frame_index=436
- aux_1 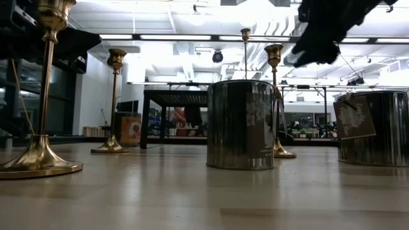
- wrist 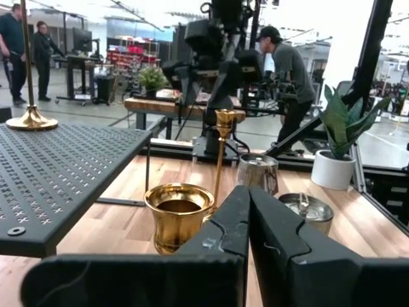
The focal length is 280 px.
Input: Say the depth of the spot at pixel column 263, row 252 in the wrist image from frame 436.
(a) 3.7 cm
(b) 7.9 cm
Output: b
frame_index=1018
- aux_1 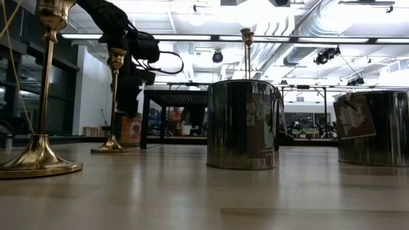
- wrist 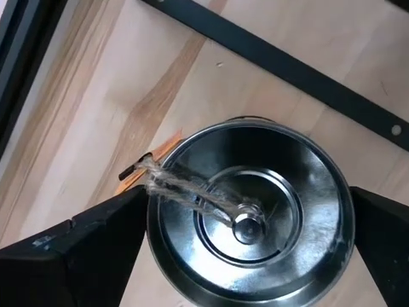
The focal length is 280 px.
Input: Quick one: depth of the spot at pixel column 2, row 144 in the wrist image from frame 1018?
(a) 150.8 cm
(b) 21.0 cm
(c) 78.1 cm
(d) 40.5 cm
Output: b
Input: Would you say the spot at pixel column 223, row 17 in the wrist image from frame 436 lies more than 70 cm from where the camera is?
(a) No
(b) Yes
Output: a
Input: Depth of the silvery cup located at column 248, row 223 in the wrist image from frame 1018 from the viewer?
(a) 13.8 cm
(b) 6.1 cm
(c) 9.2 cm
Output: c
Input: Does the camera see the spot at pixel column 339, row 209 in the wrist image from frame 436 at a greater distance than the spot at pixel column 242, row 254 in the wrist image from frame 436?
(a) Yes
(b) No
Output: a
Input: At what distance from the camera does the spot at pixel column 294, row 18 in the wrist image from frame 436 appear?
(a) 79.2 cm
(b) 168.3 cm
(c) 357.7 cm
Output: c
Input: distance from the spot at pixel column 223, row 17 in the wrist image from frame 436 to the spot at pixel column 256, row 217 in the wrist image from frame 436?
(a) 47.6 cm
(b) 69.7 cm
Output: a
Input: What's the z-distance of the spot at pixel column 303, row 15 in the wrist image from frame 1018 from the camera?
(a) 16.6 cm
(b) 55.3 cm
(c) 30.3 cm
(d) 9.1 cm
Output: a
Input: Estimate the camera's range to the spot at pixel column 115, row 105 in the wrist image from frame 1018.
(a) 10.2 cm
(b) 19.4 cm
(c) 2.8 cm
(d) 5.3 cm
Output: b
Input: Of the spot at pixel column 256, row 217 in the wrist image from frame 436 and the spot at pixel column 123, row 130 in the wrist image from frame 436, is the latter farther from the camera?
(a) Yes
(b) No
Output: a
